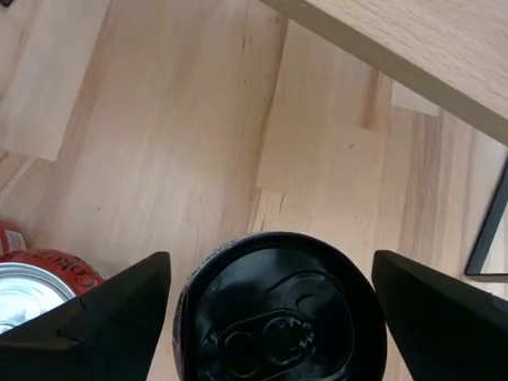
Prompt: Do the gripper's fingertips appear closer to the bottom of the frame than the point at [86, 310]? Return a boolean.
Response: false

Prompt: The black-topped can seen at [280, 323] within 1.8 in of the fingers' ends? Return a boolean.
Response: true

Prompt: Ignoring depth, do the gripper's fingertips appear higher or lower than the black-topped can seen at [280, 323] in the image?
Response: higher

